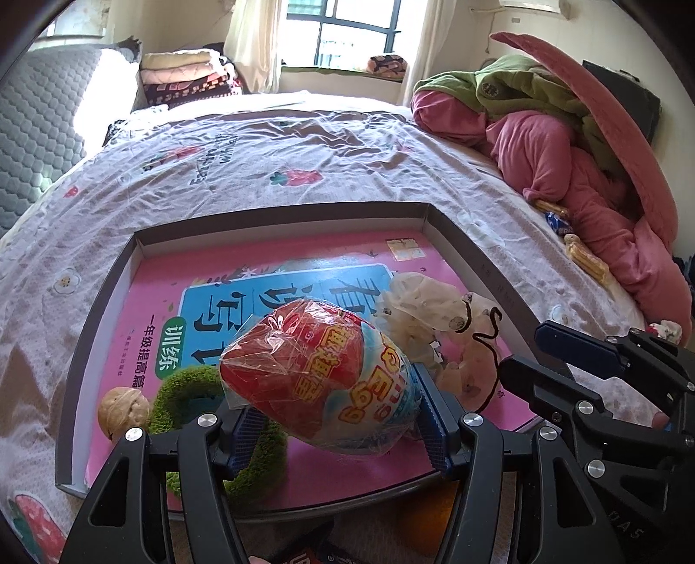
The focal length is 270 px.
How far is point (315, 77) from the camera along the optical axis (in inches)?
76.09

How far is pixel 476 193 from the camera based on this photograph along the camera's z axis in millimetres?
388

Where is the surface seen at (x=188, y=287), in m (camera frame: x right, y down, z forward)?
(-0.124, -0.008, 0.190)

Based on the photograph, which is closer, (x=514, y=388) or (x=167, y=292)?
(x=514, y=388)

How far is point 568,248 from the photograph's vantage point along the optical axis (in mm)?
315

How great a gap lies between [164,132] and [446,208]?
0.723m

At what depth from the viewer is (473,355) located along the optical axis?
0.127 m

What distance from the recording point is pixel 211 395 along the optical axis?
0.117m

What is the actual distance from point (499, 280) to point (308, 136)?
0.480 metres

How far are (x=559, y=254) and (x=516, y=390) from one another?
28.6cm

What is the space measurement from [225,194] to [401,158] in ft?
1.041

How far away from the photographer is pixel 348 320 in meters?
0.090

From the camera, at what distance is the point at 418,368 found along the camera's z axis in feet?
0.351

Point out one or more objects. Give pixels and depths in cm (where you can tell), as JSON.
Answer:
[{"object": "wrapped toy egg", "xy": [319, 375], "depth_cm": 7.6}, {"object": "green ring", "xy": [191, 386]}, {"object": "shallow box", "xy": [278, 215], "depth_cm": 23.2}]

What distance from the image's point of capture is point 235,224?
0.732 ft

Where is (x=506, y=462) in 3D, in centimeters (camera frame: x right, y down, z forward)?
(5.0, 5.1, 6.0)

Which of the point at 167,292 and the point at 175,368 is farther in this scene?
the point at 167,292

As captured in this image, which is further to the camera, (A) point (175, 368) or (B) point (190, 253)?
(B) point (190, 253)
